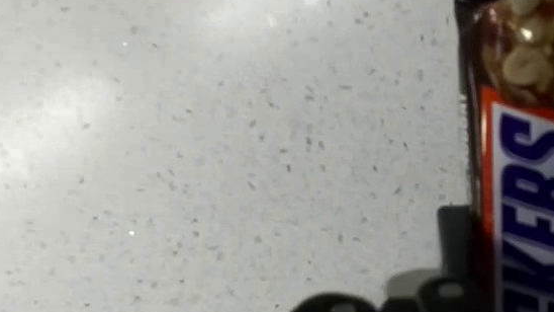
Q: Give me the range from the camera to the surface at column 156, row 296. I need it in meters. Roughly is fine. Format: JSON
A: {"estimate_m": 0.33}
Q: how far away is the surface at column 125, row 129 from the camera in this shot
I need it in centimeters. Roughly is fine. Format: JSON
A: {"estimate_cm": 32}
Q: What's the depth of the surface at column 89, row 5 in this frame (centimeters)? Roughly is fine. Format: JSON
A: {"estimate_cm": 32}
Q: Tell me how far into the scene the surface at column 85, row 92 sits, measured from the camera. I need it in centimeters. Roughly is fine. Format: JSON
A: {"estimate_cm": 33}
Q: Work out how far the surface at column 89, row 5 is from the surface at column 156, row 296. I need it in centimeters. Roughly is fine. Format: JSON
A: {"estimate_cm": 12}
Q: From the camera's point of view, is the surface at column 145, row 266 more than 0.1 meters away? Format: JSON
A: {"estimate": true}
